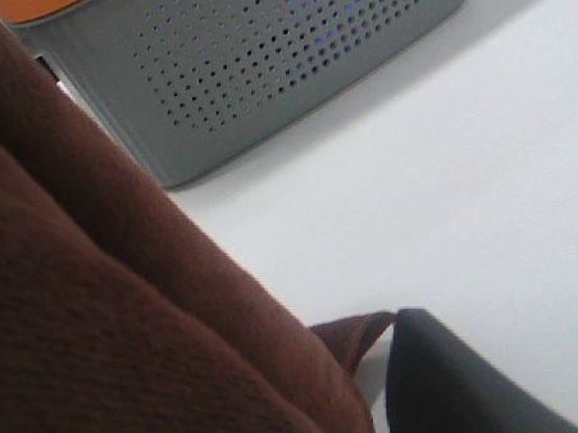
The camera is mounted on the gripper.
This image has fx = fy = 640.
- How far is the grey basket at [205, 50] from the tool's pointing line, up or down, in the wrist camera image? [inches] Use a full sentence.
- The vertical component of the grey basket's offset from the gripper axis, in the wrist image, is 0.8in up.
- Camera-to-grey basket range? [inches] Tell me briefly.
- The grey basket is at a depth of 13.2in.
- How should I move, left or right, to get my gripper in line with the grey basket? Use a full sentence.
- Relative to the gripper, the grey basket is on the left.
